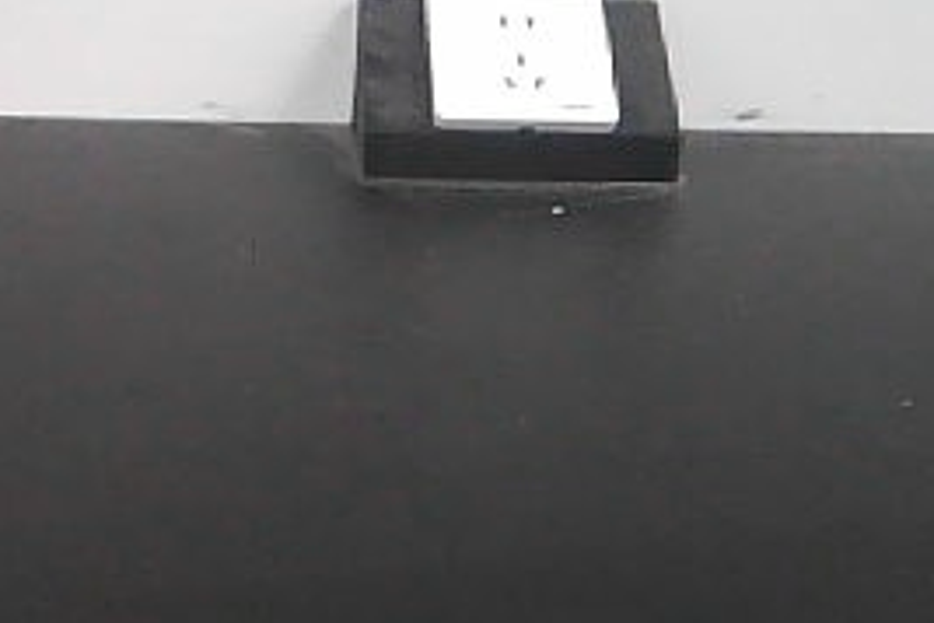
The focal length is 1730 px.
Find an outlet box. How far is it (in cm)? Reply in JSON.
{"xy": [519, 50], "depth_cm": 80.6}
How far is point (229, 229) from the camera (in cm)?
72.5
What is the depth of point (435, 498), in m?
0.520
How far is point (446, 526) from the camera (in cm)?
50.4
